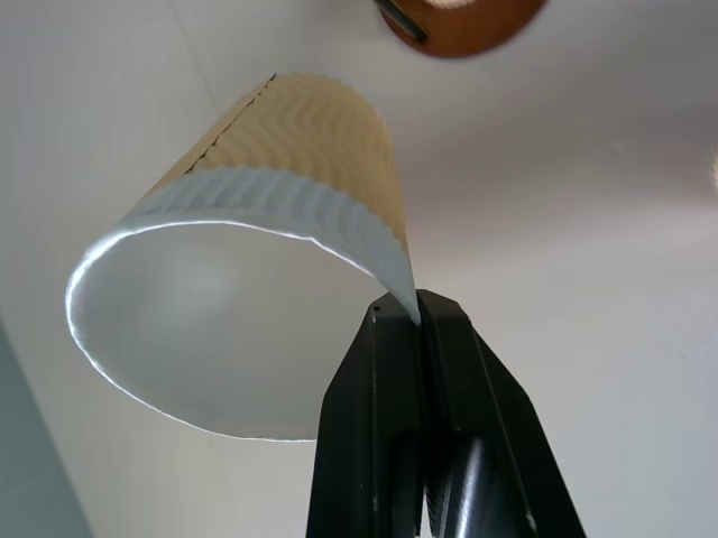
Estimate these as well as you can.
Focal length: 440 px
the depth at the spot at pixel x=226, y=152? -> Close to 9.3 centimetres.
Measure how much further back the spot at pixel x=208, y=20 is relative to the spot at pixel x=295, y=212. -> Just about 23.1 centimetres.
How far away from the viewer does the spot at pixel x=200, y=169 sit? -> Its depth is about 8.6 centimetres.
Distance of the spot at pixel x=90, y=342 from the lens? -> It's 9.8 centimetres away.
